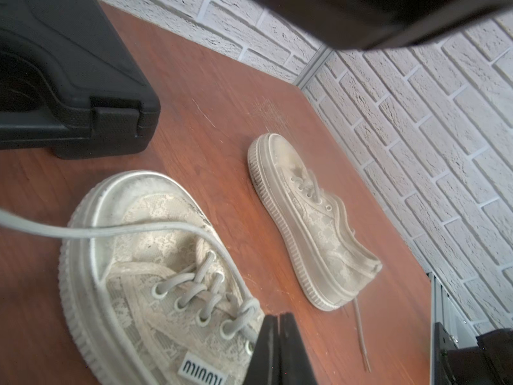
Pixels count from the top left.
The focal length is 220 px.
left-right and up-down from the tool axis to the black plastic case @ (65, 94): 13.7 centimeters left and 8.2 centimeters up.
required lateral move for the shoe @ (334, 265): Right.
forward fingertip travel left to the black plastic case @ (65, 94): 8.9 centimeters.
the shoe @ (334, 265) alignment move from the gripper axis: 6.1 centimeters right and 8.2 centimeters down.
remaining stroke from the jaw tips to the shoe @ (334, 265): 12.0 centimeters.
